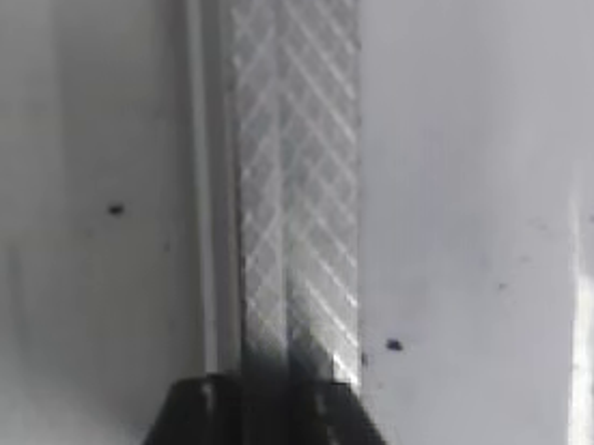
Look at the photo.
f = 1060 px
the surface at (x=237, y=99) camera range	0.110 m
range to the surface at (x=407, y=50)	0.119 m
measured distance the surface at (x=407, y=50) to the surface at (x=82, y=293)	0.046 m
